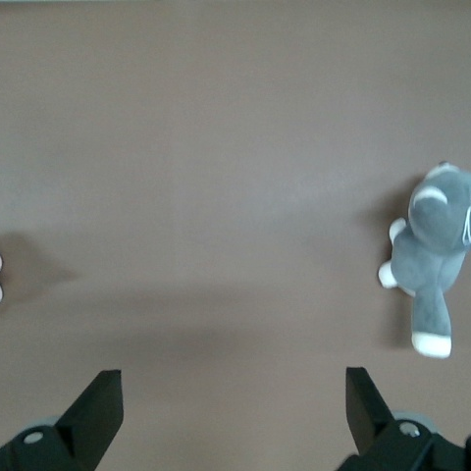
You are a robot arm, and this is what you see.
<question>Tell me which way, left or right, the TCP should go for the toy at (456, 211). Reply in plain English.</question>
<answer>Confirmed: right.</answer>
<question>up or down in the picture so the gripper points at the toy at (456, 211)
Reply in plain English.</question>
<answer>Up, in the camera frame.</answer>
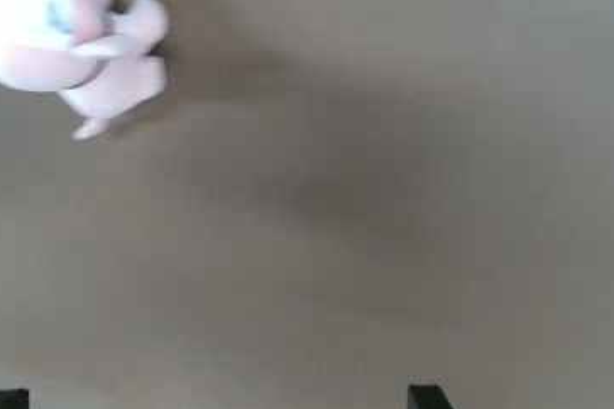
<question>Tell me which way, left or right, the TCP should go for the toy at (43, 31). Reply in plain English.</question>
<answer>Confirmed: left.</answer>
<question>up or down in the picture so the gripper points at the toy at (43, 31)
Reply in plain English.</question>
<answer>Up, in the camera frame.</answer>
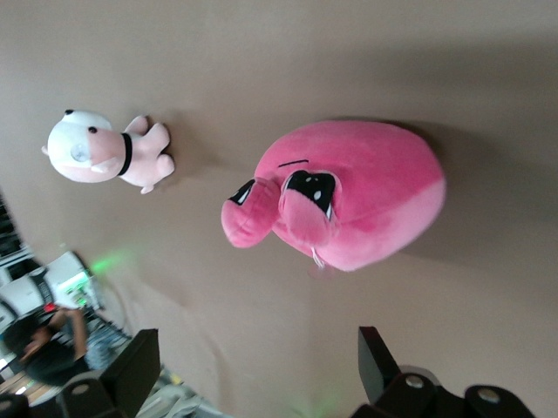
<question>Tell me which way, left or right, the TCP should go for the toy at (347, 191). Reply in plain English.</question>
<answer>Confirmed: right.</answer>
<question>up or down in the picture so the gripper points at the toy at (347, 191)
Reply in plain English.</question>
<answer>Up, in the camera frame.</answer>
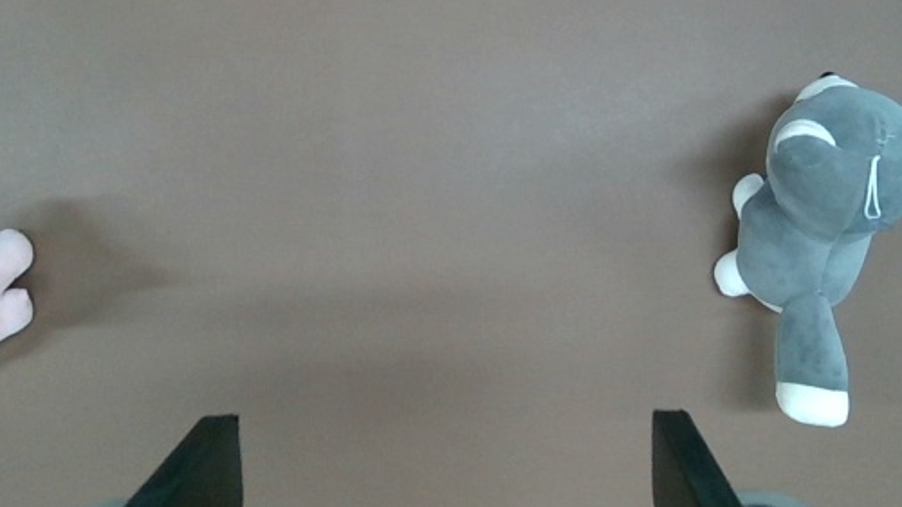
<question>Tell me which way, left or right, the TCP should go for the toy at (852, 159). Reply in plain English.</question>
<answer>Confirmed: right.</answer>
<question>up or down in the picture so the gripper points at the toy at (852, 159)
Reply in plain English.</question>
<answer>Up, in the camera frame.</answer>
